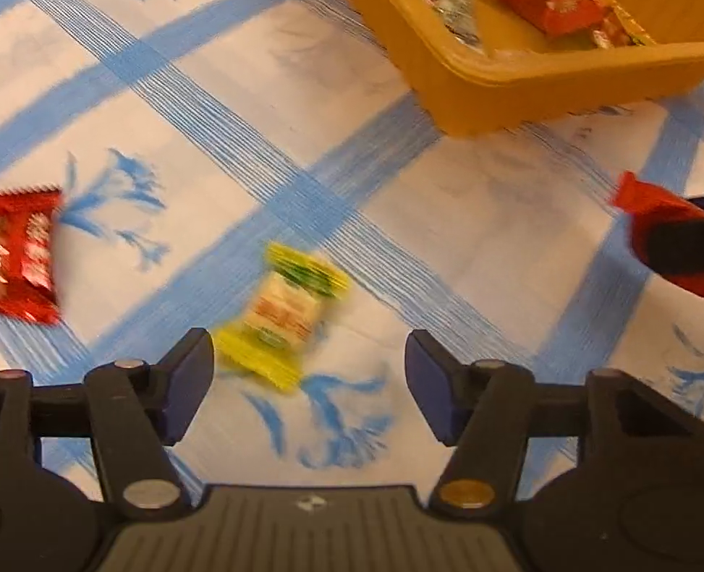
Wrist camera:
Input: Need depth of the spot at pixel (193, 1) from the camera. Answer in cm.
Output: 26.2 cm.
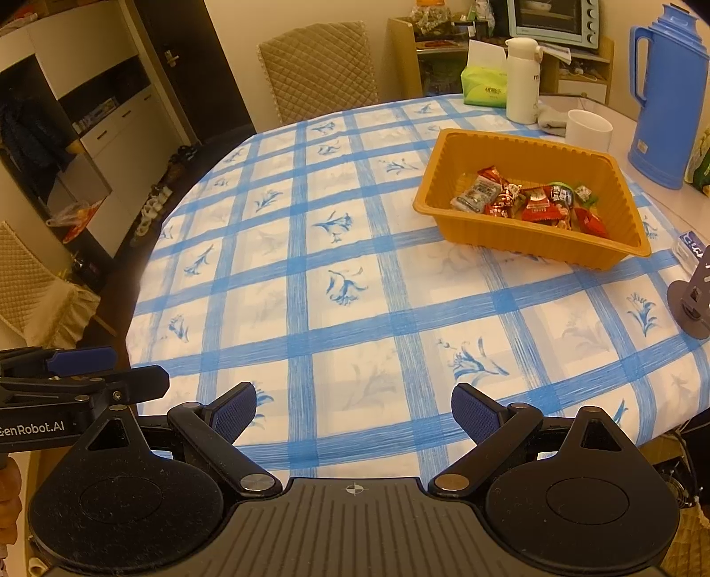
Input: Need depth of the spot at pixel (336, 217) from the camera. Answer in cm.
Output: 46.0 cm.
